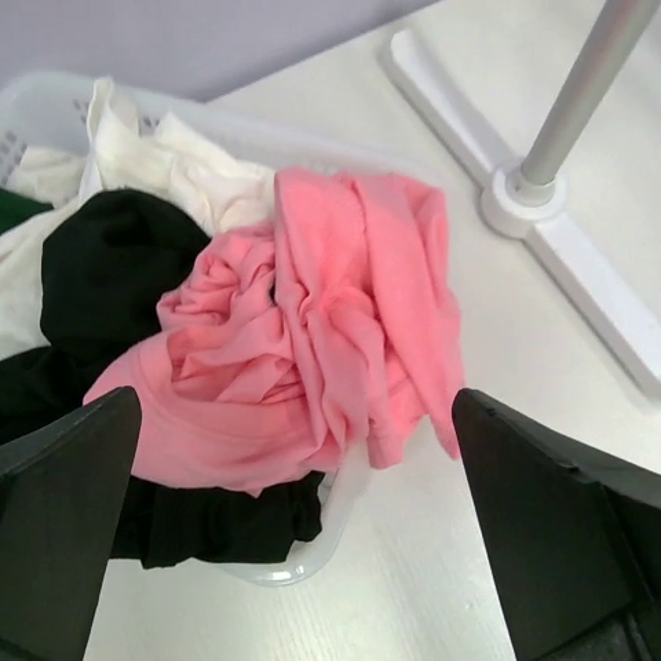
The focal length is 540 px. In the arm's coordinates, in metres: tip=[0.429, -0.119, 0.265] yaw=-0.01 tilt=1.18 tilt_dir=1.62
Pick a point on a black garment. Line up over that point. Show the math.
Black garment: at (127, 248)
Where the gripper would land: (333, 447)
Error right in the picture ≈ -0.112 m
Error up in the picture ≈ 0.106 m
Picture right, in the arm's axes = (cos(yaw), sin(yaw)) = (cos(-0.01), sin(-0.01)) = (1.000, -0.010)
Picture up, in the arm's axes = (-sin(yaw), cos(yaw)) = (0.010, 1.000)
Move = error right * picture right + error up * picture up = -0.112 * (1.000, -0.010) + 0.106 * (0.010, 1.000) = (-0.111, 0.107) m
New position = tip + move = (0.429, -0.119) + (-0.111, 0.107) = (0.318, -0.012) m
Distance to move = sqrt((-0.111)^2 + 0.107^2) = 0.154 m
Lined up before moving (within 0.02 m)? 0.154 >= 0.02, so no
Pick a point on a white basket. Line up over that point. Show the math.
White basket: at (40, 109)
Where the gripper would land: (333, 447)
Error right in the picture ≈ -0.227 m
Error up in the picture ≈ 0.257 m
Picture right, in the arm's axes = (cos(yaw), sin(yaw)) = (cos(-0.01), sin(-0.01)) = (1.000, -0.010)
Picture up, in the arm's axes = (-sin(yaw), cos(yaw)) = (0.010, 1.000)
Move = error right * picture right + error up * picture up = -0.227 * (1.000, -0.010) + 0.257 * (0.010, 1.000) = (-0.224, 0.259) m
New position = tip + move = (0.429, -0.119) + (-0.224, 0.259) = (0.205, 0.140) m
Distance to move = sqrt((-0.224)^2 + 0.259^2) = 0.342 m
Lined up before moving (within 0.02 m)? 0.342 >= 0.02, so no
